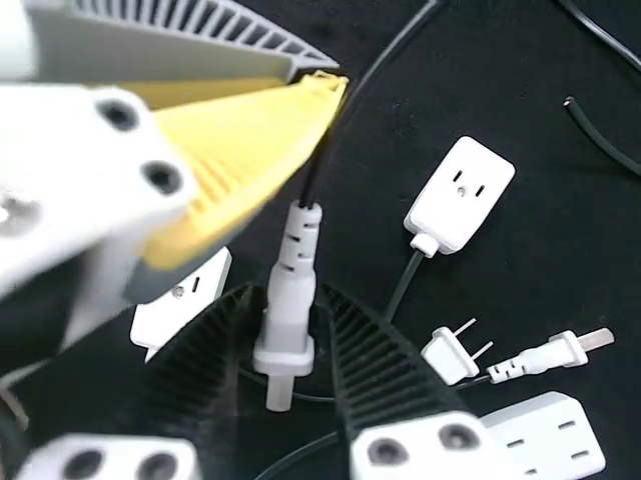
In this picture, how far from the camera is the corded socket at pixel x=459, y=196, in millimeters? That's 204 mm.
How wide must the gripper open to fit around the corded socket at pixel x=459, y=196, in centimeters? Around 2.9 cm, I'd say.
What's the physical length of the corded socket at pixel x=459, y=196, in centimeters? Roughly 5.7 cm at its longest.
